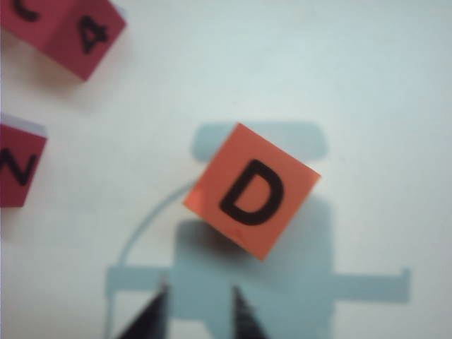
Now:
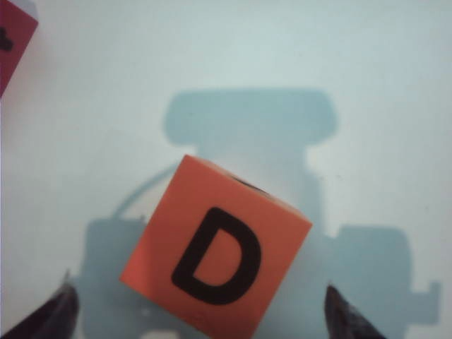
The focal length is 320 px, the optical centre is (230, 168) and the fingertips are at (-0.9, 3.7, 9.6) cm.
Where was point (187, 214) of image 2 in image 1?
[234, 162]
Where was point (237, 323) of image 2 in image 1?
[262, 239]
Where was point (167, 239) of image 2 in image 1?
[218, 178]
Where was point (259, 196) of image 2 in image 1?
[286, 153]
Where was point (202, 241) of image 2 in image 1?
[243, 181]
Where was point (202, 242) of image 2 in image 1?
[243, 182]
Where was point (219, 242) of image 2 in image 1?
[255, 183]
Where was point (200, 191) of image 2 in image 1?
[245, 147]
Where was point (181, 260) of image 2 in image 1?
[226, 194]
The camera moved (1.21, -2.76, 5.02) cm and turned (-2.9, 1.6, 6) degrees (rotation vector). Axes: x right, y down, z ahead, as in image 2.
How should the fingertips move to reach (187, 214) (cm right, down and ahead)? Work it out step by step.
In image 1: (234, 162)
Lens distortion: small
With the camera's turn undone = (234, 162) rotated by (2.9, -1.6, -6) degrees = (224, 146)
Disparity in y = 146 - 214 = -68 px
Pixels from centre = 146 - 168 = -22 px
Depth = (focal length * move down - pixels from centre * move ahead) / disparity = (320 * (-2.76) - (-22) * 5.02) / (-68) = (-883.2 - (-110.44)) / (-68) = -772.76 / (-68) = 11.4 cm
Right of the camera = (x - centre x) * depth / focal length = (187 - 230) * 11.4 / 320 = -1.5 cm
Down from the camera = (y - centre y) * depth / focal length = (214 - 168) * 11.4 / 320 = 1.6 cm
Offset = (right, down, depth) - fingertips = (-1.5, 1.6, 11.4) - (-0.9, 3.7, 9.6) = (-0.6, -2.1, 1.8) cm
Between the fingers? no
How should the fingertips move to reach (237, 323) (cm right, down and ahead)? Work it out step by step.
In image 1: (262, 239)
Lens distortion: small
With the camera's turn undone = (262, 239) rotated by (2.9, -1.6, -6) degrees = (259, 219)
Disparity in y = 219 - 323 = -104 px
Pixels from centre = 219 - 168 = 51 px
Depth = (focal length * move down - pixels from centre * move ahead) / disparity = (320 * (-2.76) - 51 * 5.02) / (-104) = (-883.2 - 256.02) / (-104) = -1139.22 / (-104) = 11.0 cm
Right of the camera = (x - centre x) * depth / focal length = (237 - 230) * 11.0 / 320 = 0.2 cm
Down from the camera = (y - centre y) * depth / focal length = (323 - 168) * 11.0 / 320 = 5.3 cm
Offset = (right, down, depth) - fingertips = (0.2, 5.3, 11.0) - (-0.9, 3.7, 9.6) = (1.1, 1.6, 1.4) cm
Between the fingers? no
